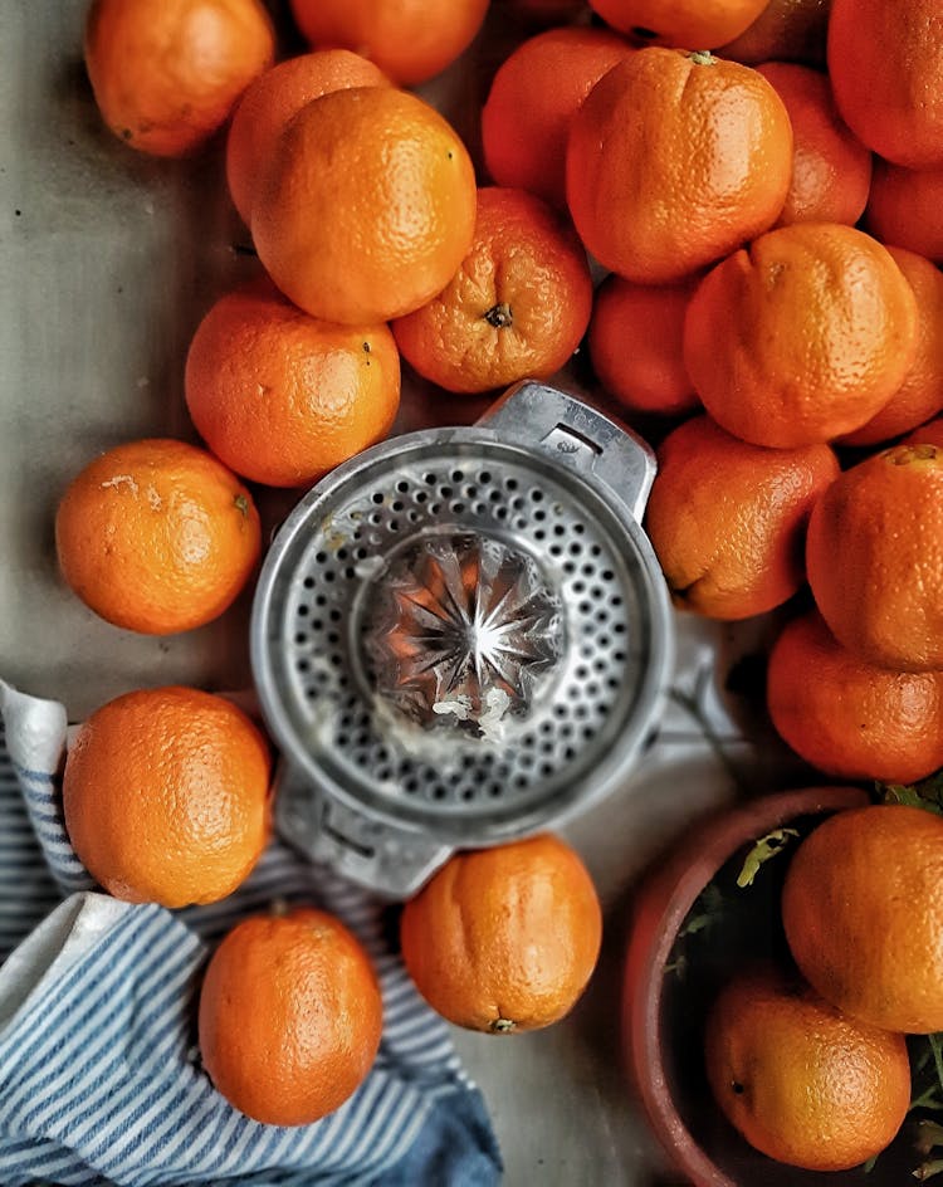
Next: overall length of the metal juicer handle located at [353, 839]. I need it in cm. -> 5.3 cm.
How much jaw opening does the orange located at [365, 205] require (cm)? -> 6.8 cm.
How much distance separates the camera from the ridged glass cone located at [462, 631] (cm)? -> 54.6 cm.
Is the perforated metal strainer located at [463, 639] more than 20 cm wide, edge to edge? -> No.
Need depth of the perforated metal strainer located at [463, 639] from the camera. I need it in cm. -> 54.5 cm.
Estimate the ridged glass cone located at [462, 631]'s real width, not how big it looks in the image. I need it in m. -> 0.061 m.
